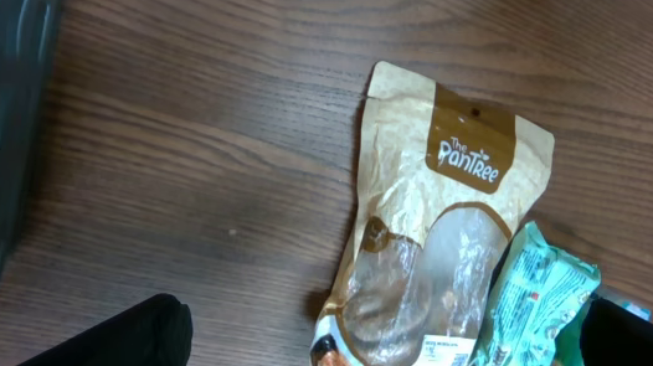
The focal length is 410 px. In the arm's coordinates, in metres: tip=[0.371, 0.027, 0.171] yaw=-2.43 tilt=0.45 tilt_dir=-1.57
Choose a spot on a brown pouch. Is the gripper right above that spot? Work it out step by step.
Brown pouch: pixel (454, 155)
Spot straight below the gripper: (296, 194)
Error right in the image ≈ 0.099 m
Error up in the image ≈ 0.027 m
Image right, in the arm's axes = (cos(yaw), sin(yaw)) = (cos(-2.43), sin(-2.43)) = (-0.757, -0.653)
Image up, in the arm's axes = (-sin(yaw), cos(yaw)) = (0.653, -0.757)
Move = error right × image right + error up × image up = 0.099 × (-0.757, -0.653) + 0.027 × (0.653, -0.757) = (-0.057, -0.085) m
Goal = tip + move = (0.371, 0.027) + (-0.057, -0.085) = (0.314, -0.058) m
Length of the move = √((-0.057)² + (-0.085)²) = 0.102 m
Lined up (within 0.02 m)? 0.102 ≥ 0.02, so no
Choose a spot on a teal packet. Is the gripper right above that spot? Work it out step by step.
Teal packet: pixel (548, 282)
Spot straight below the gripper: (296, 194)
Error right in the image ≈ 0.179 m
Error up in the image ≈ -0.067 m
Image right, in the arm's axes = (cos(yaw), sin(yaw)) = (cos(-2.43), sin(-2.43)) = (-0.757, -0.653)
Image up, in the arm's axes = (-sin(yaw), cos(yaw)) = (0.653, -0.757)
Move = error right × image right + error up × image up = 0.179 × (-0.757, -0.653) + (-0.067) × (0.653, -0.757) = (-0.179, -0.066) m
Goal = tip + move = (0.371, 0.027) + (-0.179, -0.066) = (0.192, -0.039) m
Length of the move = √((-0.179)² + (-0.066)²) = 0.191 m
Lined up (within 0.02 m)? 0.191 ≥ 0.02, so no
